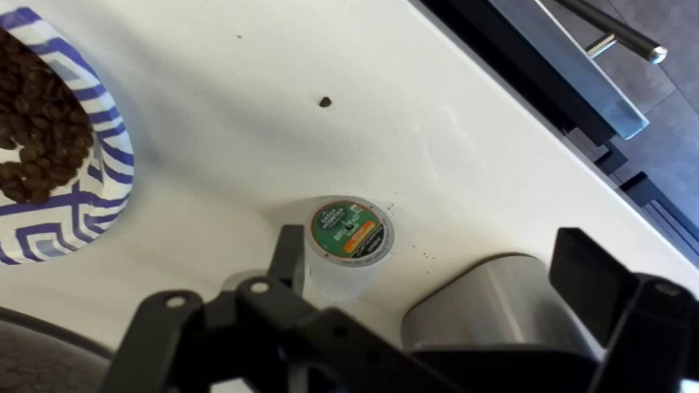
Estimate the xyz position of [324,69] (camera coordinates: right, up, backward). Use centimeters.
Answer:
(-1.2, 6.1, -22.3)

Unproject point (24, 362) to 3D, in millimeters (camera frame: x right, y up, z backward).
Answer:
(-192, -98, -272)

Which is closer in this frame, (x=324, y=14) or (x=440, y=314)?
(x=324, y=14)

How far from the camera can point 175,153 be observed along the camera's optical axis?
24.4cm

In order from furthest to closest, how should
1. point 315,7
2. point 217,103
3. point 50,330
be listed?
point 50,330
point 217,103
point 315,7

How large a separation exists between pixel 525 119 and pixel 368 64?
0.092m

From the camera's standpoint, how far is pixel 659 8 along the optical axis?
3.506 ft

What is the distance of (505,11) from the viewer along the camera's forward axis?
26.5 centimetres

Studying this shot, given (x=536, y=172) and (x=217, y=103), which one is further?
(x=536, y=172)

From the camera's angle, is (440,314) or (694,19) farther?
(694,19)

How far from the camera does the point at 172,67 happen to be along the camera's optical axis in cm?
21.5

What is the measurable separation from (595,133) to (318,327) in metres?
0.299

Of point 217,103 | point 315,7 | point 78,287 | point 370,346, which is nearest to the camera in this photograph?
point 370,346

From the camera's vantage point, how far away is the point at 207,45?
0.211m

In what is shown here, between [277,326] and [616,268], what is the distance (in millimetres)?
94

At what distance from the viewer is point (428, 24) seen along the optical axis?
21.4cm

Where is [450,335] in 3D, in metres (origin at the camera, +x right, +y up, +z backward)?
(0.064, -0.089, -0.299)

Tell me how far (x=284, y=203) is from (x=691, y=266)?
294 millimetres

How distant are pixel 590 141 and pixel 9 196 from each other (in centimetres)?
38.2

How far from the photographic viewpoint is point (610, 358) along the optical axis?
8.5cm

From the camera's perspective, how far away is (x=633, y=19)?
1082mm

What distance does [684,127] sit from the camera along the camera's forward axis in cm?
128.3

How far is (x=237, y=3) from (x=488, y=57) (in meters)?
0.157
